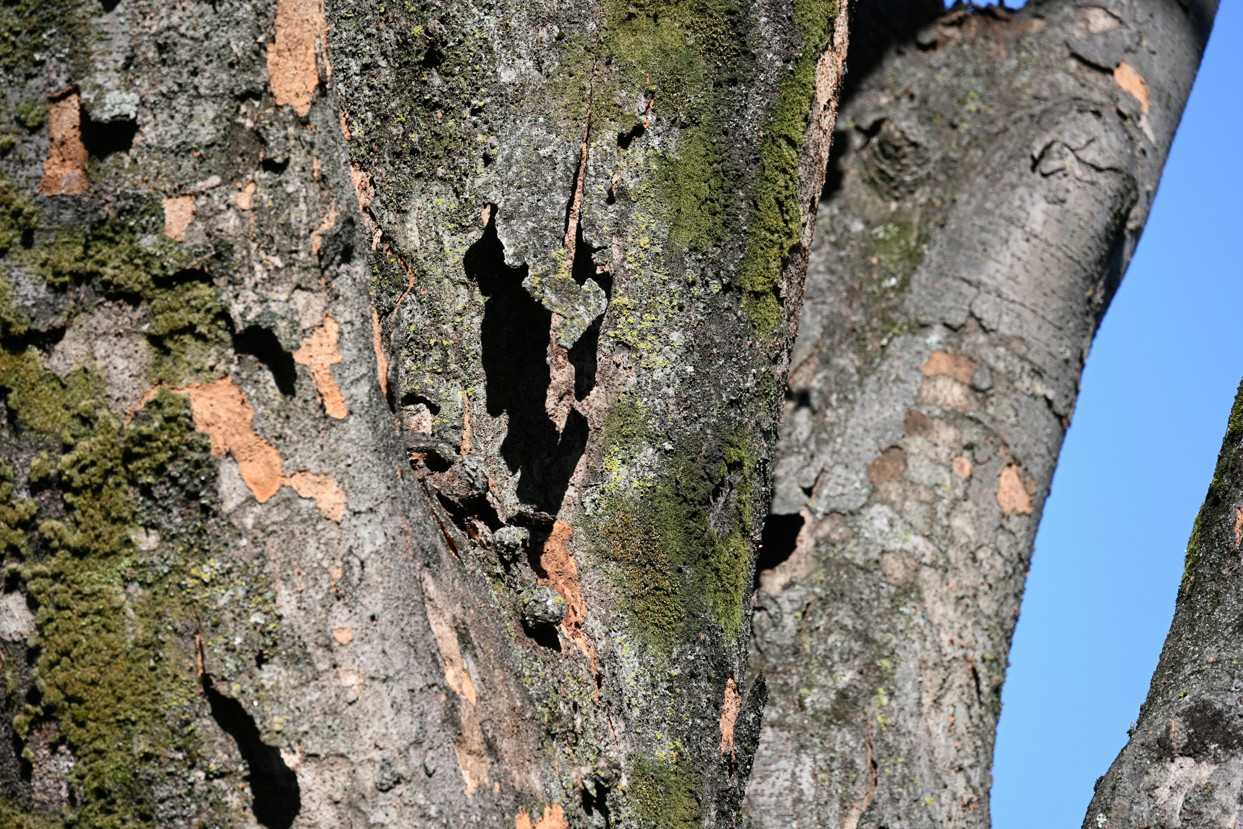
Longest visible extent of the hole in bark seen at column 522, row 378? Answer: 6.5 inches
